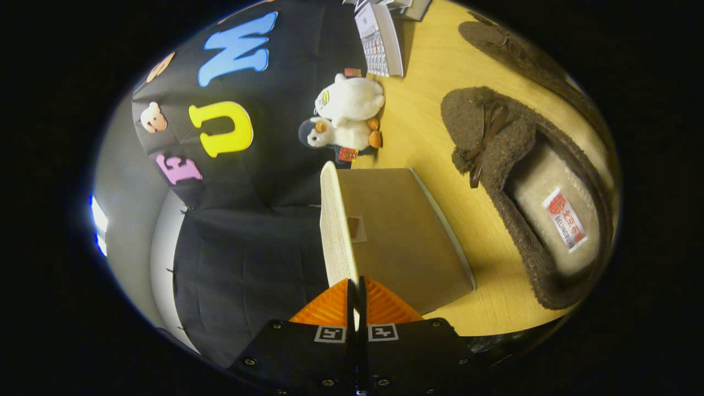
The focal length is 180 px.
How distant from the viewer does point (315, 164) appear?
2.773ft

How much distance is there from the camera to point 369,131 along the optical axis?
0.444m

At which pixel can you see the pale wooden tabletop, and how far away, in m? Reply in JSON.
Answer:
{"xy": [423, 110], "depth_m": 0.259}

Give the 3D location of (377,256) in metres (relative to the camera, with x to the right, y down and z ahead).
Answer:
(0.020, 0.060, 0.175)

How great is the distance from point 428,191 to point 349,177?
4.98 inches

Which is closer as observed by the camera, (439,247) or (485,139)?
(485,139)

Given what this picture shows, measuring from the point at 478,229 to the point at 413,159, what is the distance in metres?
0.201

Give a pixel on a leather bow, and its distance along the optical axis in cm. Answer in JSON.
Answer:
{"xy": [485, 144], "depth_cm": 8.4}

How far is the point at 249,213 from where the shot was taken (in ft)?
3.096

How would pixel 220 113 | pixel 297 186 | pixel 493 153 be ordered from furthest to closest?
pixel 297 186 > pixel 220 113 > pixel 493 153

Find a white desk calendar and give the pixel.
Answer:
[379, 38]

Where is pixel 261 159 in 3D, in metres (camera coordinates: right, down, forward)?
(-0.455, -0.247, 0.749)

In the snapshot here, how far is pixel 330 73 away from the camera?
459 millimetres

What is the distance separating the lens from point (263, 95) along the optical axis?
479 mm

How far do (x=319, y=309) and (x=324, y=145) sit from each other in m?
0.468

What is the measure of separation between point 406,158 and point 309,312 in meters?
0.351

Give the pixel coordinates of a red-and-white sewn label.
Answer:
(565, 219)

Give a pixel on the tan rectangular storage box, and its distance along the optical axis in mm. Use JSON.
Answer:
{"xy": [401, 236], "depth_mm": 198}

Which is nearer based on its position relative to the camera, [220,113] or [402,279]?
[402,279]

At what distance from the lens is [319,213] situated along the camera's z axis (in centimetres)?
103.1

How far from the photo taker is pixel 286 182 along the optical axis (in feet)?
3.003

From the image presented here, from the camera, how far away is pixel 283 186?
3.068 feet
